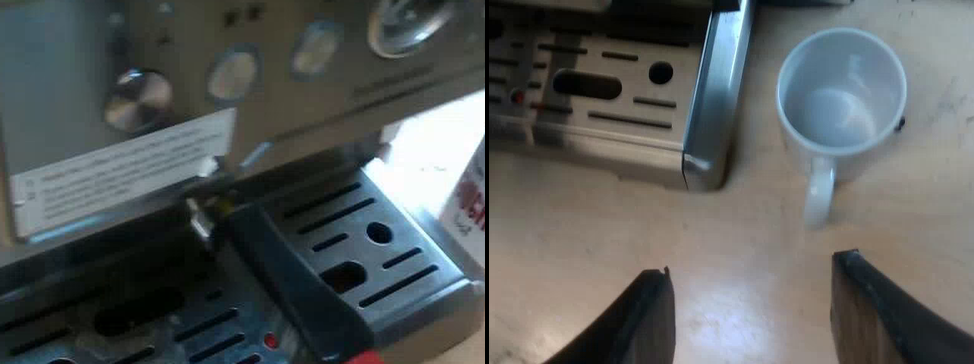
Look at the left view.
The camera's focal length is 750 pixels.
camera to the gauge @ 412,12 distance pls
The range from the camera to the gauge @ 412,12 is 242mm.

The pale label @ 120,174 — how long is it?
The overall length of the pale label @ 120,174 works out to 69mm.

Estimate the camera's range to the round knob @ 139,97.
The range from the camera to the round knob @ 139,97 is 198mm.

